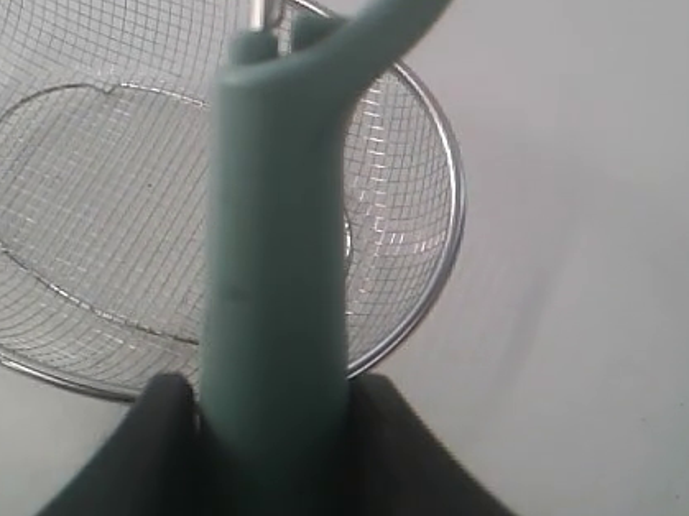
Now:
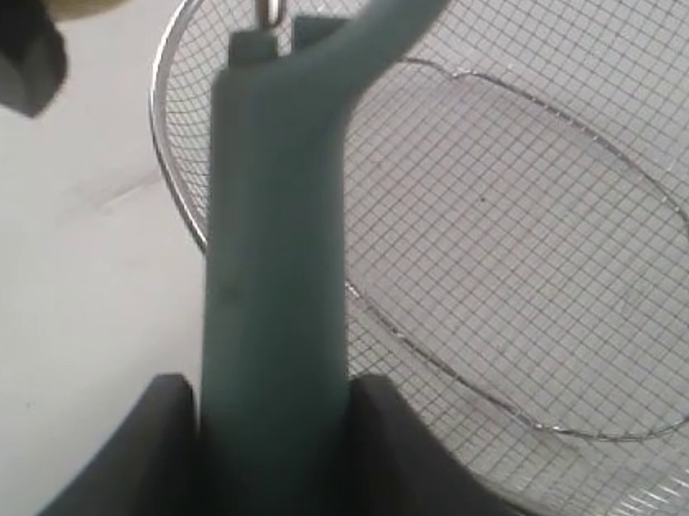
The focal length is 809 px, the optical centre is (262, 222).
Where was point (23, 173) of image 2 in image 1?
out of view
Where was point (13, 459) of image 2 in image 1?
out of view
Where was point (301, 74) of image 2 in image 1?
moved
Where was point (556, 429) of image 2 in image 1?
hidden
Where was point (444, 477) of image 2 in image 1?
on the gripper
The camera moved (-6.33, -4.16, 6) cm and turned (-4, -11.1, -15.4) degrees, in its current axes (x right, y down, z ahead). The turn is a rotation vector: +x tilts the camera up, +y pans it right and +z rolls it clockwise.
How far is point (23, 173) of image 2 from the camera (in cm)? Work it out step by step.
In image 1: out of view, so can't triangulate
Estimated depth: about 41.3 cm
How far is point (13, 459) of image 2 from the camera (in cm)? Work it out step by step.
In image 1: out of view, so can't triangulate
Estimated depth: about 34.9 cm
